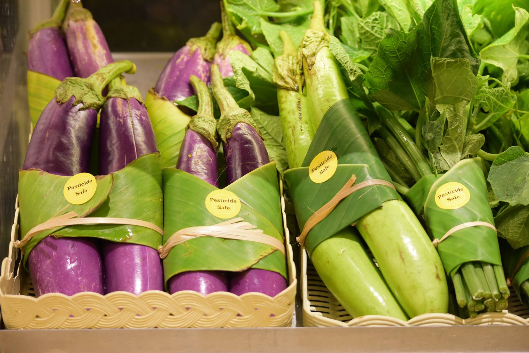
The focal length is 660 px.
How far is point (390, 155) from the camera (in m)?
0.645
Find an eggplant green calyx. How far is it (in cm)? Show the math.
Pixel: (92, 85)
Edge pixels: (57, 102), (135, 65)
Apparent size = sqrt((135 - 57)^2 + (102 - 65)^2) = 86 px
Real size: about 8.3 cm
Depth = focal length * real size / apparent size = 660 * 8.3 / 86 = 63.7 cm
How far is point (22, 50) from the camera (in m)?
0.773
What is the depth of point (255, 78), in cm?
71.5
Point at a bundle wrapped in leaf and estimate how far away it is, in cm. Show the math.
Pixel: (82, 194)
Edge pixels: (75, 292), (90, 76)
Apparent size = sqrt((90 - 75)^2 + (292 - 76)^2) = 217 px
Real size: about 18.5 cm
Depth = focal length * real size / apparent size = 660 * 18.5 / 217 = 56.3 cm
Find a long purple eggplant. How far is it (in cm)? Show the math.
Pixel: (69, 158)
Edge pixels: (59, 292), (76, 77)
Apparent size = sqrt((76 - 59)^2 + (292 - 77)^2) = 216 px
Real size: about 19.1 cm
Depth = focal length * real size / apparent size = 660 * 19.1 / 216 = 58.4 cm
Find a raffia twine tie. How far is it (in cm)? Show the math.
Pixel: (82, 220)
Edge pixels: (15, 241), (157, 225)
Apparent size = sqrt((157 - 15)^2 + (241 - 225)^2) = 143 px
Real size: about 11.9 cm
Depth = focal length * real size / apparent size = 660 * 11.9 / 143 = 54.9 cm
